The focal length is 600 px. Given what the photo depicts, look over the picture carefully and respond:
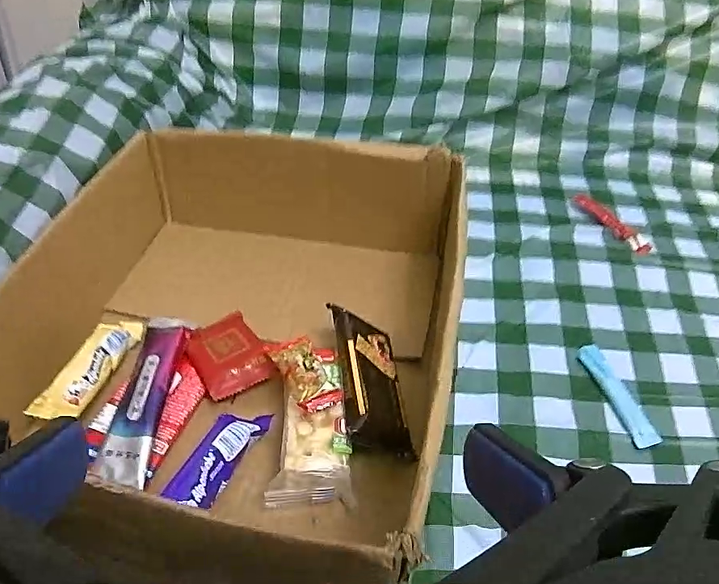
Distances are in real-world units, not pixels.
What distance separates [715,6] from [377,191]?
0.514 m

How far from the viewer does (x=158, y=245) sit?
0.524 m

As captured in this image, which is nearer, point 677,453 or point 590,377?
point 677,453

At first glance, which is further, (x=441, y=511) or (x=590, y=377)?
(x=590, y=377)

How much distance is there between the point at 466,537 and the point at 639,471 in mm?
136

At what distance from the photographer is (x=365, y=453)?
358mm

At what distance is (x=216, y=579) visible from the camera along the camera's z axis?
26.2cm

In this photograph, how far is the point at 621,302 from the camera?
51.4 centimetres

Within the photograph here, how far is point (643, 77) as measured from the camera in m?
0.644

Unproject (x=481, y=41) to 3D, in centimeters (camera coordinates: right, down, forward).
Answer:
(15.0, -29.1, 65.9)

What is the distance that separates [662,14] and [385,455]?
1.996 ft

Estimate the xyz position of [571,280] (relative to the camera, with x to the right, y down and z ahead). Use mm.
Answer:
(198, -10, 539)

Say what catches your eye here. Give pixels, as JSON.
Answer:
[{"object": "clear nut-bar packet", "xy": [310, 430]}]

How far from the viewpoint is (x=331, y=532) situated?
0.324 m

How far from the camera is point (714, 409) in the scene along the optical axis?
41.7cm

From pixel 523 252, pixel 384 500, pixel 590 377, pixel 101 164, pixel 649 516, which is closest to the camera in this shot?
pixel 649 516

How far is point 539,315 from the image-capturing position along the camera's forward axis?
505mm

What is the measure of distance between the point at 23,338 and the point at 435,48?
54.8 cm
